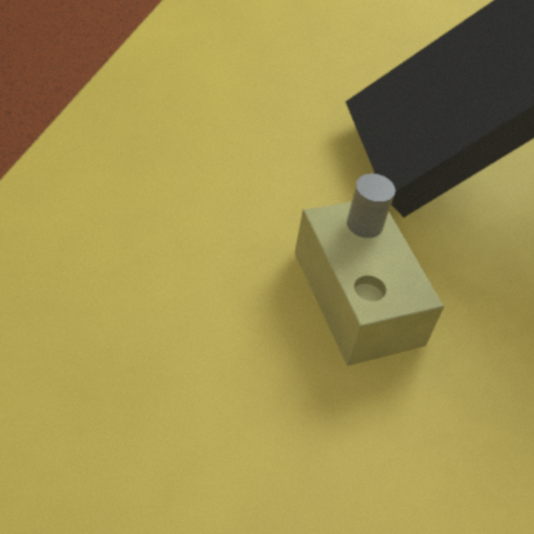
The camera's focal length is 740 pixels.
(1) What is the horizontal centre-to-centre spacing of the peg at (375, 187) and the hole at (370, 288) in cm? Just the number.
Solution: 3.8
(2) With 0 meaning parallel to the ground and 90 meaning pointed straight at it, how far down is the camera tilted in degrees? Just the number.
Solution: 49
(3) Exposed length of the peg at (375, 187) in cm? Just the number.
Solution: 2.4
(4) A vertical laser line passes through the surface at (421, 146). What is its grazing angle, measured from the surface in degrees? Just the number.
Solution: 48
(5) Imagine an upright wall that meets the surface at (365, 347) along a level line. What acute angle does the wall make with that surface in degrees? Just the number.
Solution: 0
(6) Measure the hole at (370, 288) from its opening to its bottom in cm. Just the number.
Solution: 0.6
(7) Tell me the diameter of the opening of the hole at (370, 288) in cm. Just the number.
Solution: 1.4
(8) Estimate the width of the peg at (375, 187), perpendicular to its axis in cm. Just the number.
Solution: 1.8
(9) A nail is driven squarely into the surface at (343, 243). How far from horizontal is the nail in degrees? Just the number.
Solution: 90
